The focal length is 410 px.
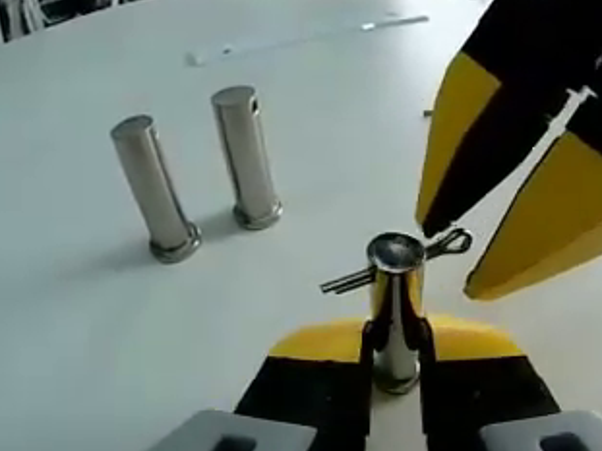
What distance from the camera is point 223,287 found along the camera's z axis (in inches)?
6.84

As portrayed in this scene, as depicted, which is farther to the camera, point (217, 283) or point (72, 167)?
point (72, 167)

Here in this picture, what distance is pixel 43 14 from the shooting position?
307.0 centimetres

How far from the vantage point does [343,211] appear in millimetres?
200

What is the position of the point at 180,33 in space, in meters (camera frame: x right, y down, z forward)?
(-0.173, -0.245, 0.496)

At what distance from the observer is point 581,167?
62 millimetres

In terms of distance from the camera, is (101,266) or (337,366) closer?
(337,366)

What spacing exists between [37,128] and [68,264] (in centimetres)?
20.8

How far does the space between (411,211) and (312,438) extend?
0.14 meters

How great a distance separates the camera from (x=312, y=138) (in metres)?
0.26

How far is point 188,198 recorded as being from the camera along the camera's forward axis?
0.22m

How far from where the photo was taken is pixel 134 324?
0.16 metres

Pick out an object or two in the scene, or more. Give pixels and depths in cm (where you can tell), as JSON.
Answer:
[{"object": "metal pin", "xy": [395, 302], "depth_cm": 9.9}, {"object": "cotter pin", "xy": [444, 240]}]

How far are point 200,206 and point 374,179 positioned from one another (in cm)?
9.4

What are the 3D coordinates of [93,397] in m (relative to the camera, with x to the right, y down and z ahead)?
(-0.083, 0.070, 0.136)

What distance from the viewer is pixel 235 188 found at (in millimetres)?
189

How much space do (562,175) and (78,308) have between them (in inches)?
7.55

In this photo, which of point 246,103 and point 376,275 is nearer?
point 376,275
